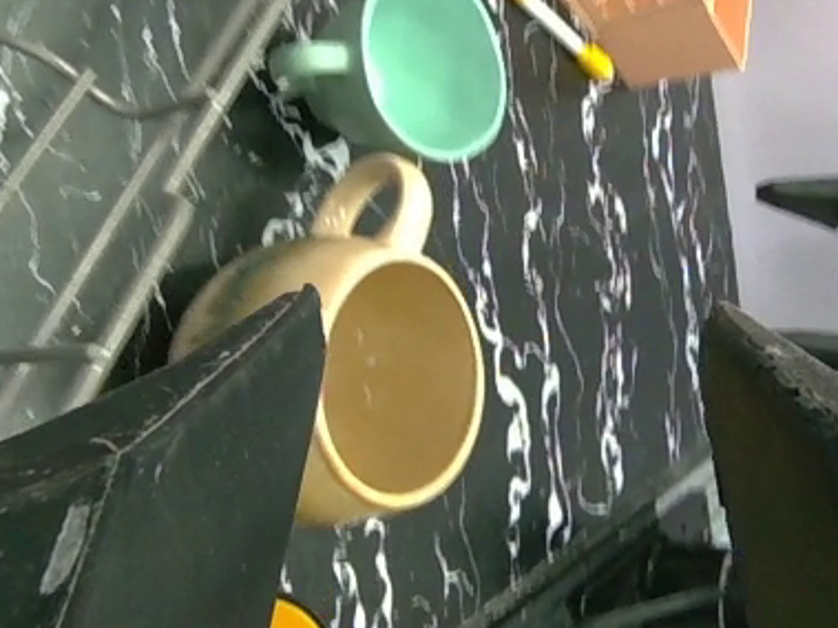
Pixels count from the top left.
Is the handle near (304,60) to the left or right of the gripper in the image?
Left.

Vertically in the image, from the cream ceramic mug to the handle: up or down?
Up.

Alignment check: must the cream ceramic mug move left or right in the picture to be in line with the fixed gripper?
Right.

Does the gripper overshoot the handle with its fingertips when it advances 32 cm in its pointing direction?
Yes.

